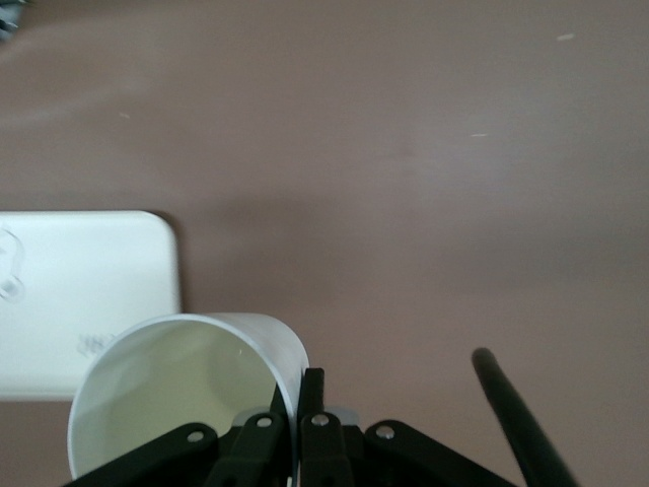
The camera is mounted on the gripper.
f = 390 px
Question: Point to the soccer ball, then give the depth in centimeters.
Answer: I'd need a view that shows the soccer ball, and this one doesn't.

Question: Point to the cup, then give the depth in centimeters.
Answer: (172, 396), 17.6 cm

